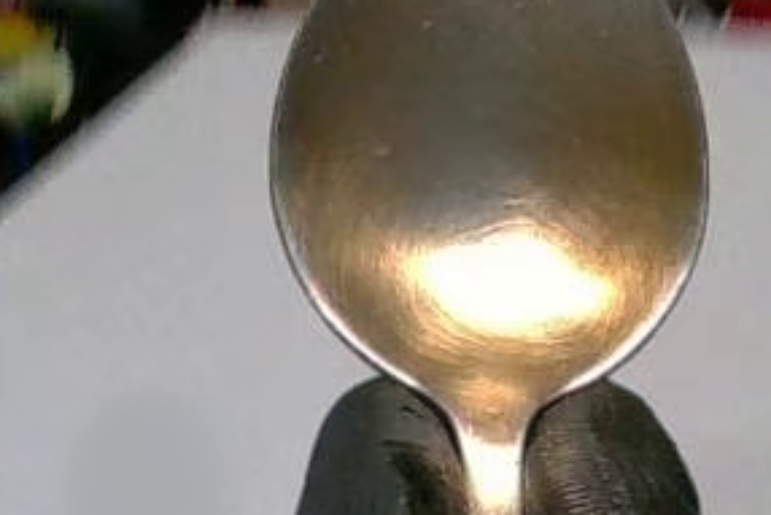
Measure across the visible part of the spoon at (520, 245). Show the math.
True span ~ 4.2 cm
Endpoints: (342, 338), (708, 148)
Span in the image = sqrt((708 - 342)**2 + (338 - 148)**2) = 412 px
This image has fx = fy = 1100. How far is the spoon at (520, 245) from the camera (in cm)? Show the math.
Distance from the camera = focal length * true span / span in the image = 1100 * 4.2 / 412 = 11.2 cm
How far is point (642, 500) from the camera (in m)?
0.075
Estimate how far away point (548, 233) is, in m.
0.109
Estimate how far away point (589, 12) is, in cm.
11.4
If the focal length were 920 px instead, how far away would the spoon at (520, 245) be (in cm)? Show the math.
Distance from the camera = focal length * true span / span in the image = 920 * 4.2 / 412 = 9.4 cm
